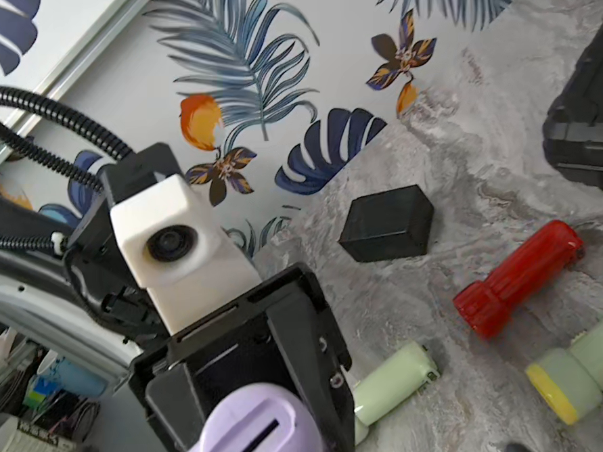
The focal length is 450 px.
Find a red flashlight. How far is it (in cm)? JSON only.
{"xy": [484, 302], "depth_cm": 41.5}
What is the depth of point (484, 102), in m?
0.637
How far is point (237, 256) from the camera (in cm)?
21.1
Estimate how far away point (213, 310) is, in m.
0.218
